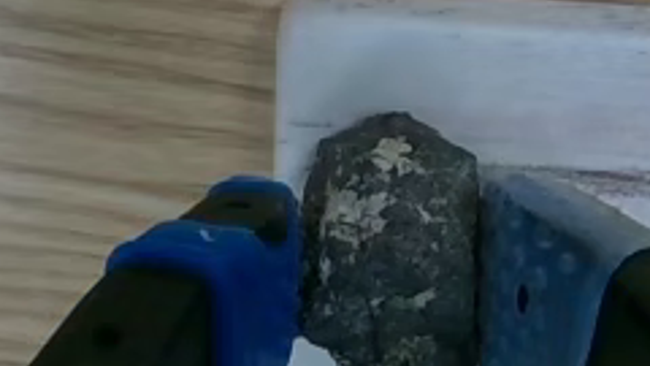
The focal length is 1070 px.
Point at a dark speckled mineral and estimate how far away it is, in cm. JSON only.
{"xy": [391, 188], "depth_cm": 12.8}
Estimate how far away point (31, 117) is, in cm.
13.9
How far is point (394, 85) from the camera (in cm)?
11.6
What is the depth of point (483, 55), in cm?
11.3
